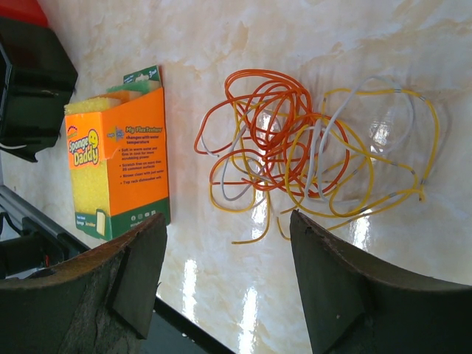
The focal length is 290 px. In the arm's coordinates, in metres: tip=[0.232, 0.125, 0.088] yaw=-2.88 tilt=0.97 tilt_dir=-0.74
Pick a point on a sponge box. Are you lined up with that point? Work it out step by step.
Sponge box: pixel (116, 154)
Going straight down, the gripper lands at: (290, 200)
Error right in the image ≈ -0.141 m
Error up in the image ≈ 0.030 m
Image right, in the arm's axes = (cos(yaw), sin(yaw)) = (cos(-2.88), sin(-2.88)) = (-0.966, -0.259)
Image up, in the arm's axes = (-sin(yaw), cos(yaw)) = (0.259, -0.966)
Move = error right * image right + error up * image up = -0.141 * (-0.966, -0.259) + 0.030 * (0.259, -0.966) = (0.144, 0.008) m
New position = tip + move = (0.232, 0.125) + (0.144, 0.008) = (0.376, 0.133) m
Distance to move = sqrt(0.144^2 + 0.008^2) = 0.144 m
Lined up (within 0.02 m)? 0.144 >= 0.02, so no
